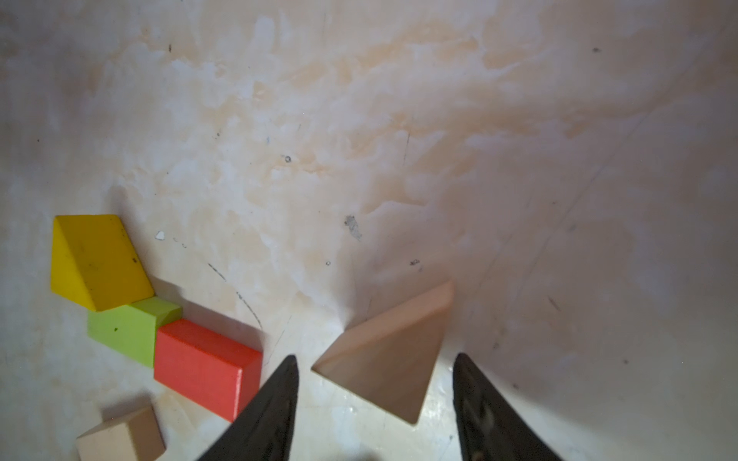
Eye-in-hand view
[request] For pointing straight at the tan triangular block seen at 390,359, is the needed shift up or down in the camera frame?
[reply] up
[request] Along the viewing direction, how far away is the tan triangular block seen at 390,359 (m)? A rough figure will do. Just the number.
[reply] 0.08
